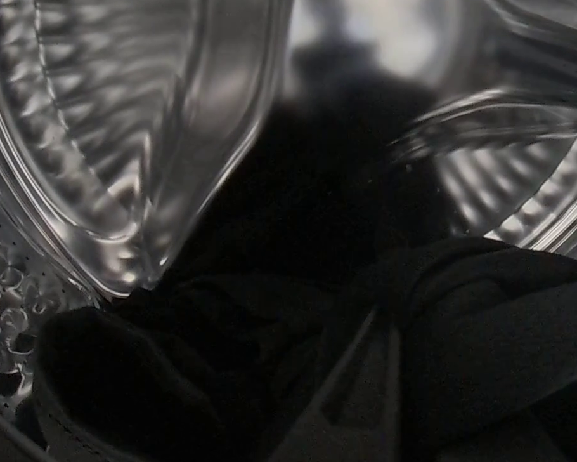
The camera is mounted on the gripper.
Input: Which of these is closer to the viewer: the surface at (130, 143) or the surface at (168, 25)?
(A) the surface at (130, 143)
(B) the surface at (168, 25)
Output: B
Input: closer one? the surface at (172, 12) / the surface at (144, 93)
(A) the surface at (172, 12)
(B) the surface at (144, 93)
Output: A
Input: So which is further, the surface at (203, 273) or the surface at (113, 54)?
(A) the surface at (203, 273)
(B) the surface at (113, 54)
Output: A
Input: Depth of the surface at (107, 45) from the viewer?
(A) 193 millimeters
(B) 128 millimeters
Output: B
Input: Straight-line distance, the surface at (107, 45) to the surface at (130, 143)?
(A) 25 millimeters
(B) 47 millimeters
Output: B
